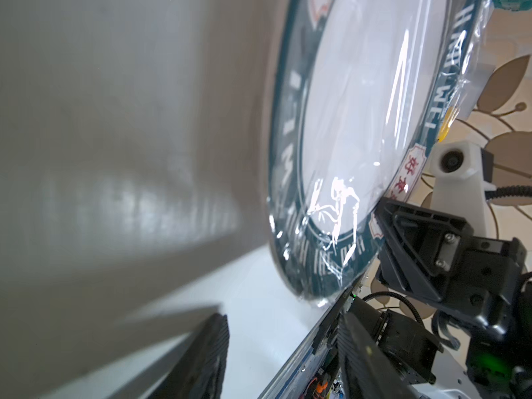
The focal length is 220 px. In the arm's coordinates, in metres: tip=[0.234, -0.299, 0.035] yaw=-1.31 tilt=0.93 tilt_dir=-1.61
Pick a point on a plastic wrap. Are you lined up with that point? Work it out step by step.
Plastic wrap: at (378, 60)
Going straight down, the gripper lands at: (247, 292)
Gap right in the image ≈ 0.076 m
Gap up in the image ≈ 0.081 m
Image right, in the arm's axes = (cos(yaw), sin(yaw)) = (cos(-1.31), sin(-1.31)) = (0.258, -0.966)
Image up, in the arm's axes = (-sin(yaw), cos(yaw)) = (0.966, 0.258)
Move = gap right × image right + gap up × image up = 0.076 × (0.258, -0.966) + 0.081 × (0.966, 0.258) = (0.098, -0.053) m
New position = tip + move = (0.234, -0.299) + (0.098, -0.053) = (0.332, -0.352) m
Distance to move = √(0.098² + (-0.053)²) = 0.111 m
Lined up (within 0.02 m)? 0.111 ≥ 0.02, so no
